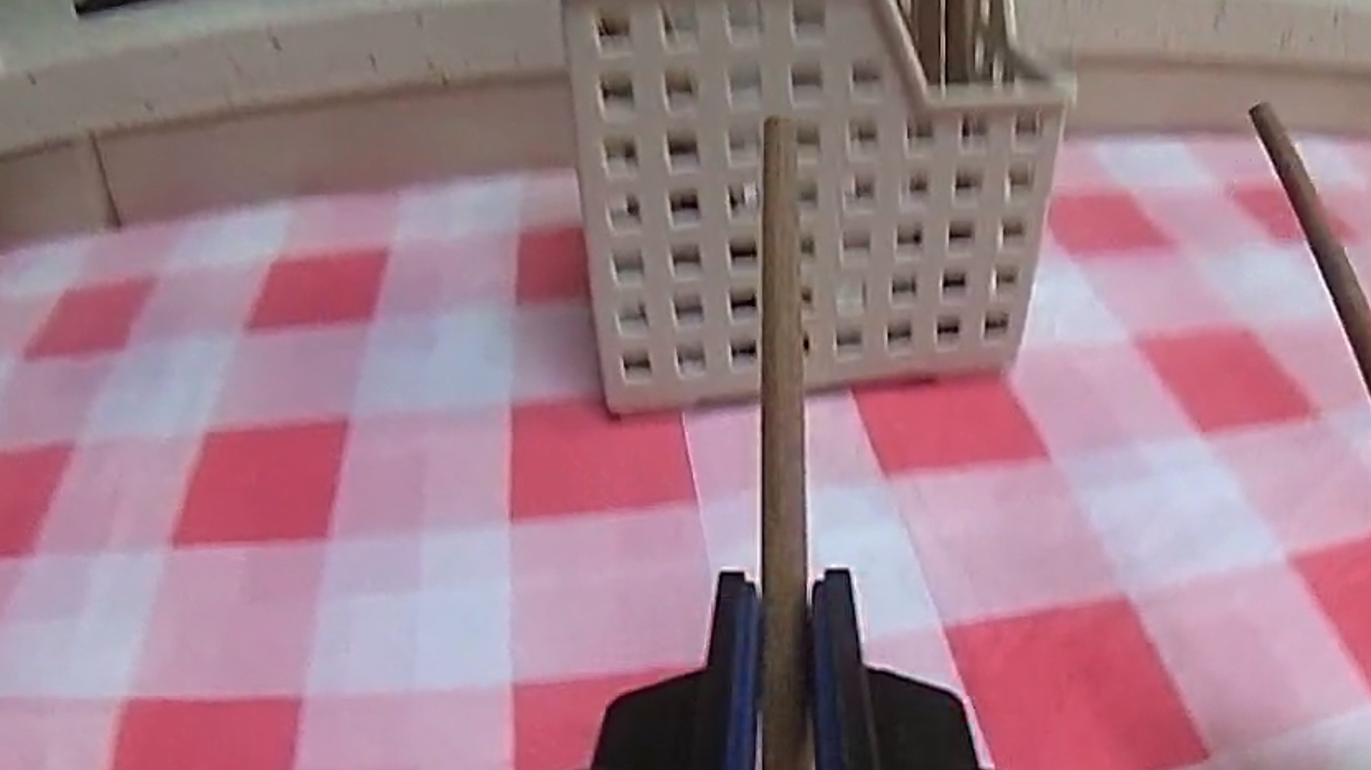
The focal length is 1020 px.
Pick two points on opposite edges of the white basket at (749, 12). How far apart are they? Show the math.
True span ~ 14.1 cm
Opposite edges: (577, 165), (1066, 110)
Span in the image = sqrt((1066 - 577)**2 + (165 - 110)**2) = 492 px
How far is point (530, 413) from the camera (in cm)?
32.8
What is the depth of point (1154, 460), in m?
0.314
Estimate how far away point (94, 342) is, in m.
0.355
